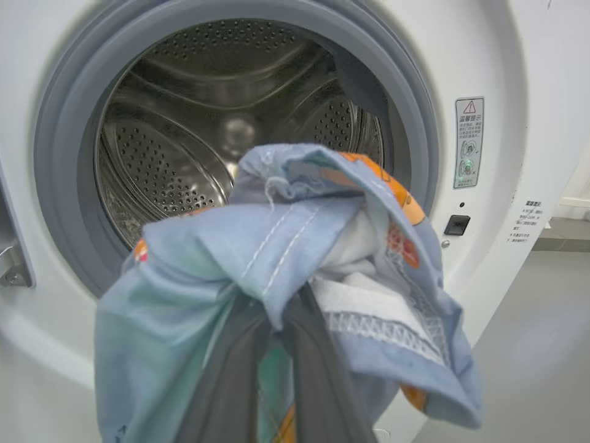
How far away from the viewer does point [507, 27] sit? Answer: 0.214 meters.
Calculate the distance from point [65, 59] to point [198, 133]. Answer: 0.369 meters.
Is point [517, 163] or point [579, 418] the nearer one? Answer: Point [517, 163].
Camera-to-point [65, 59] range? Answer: 0.176 meters.
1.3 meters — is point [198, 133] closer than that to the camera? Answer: Yes.
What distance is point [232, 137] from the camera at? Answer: 0.554 meters.
